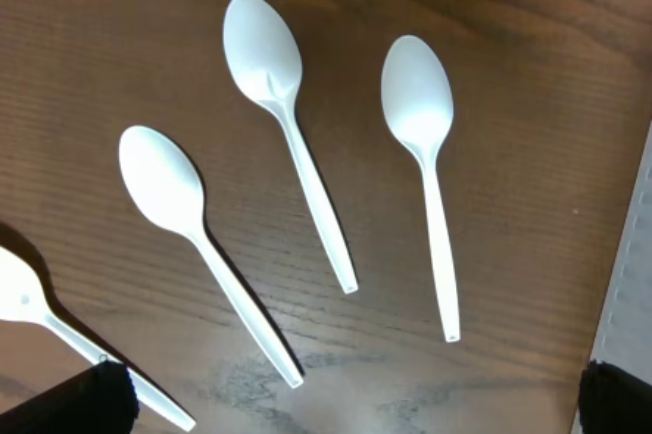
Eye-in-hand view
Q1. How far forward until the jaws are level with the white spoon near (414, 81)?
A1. 18.8 centimeters

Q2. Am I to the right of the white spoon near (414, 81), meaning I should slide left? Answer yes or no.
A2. no

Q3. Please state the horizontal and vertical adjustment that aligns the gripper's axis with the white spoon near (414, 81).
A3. right by 3.4 centimeters; up by 2.7 centimeters

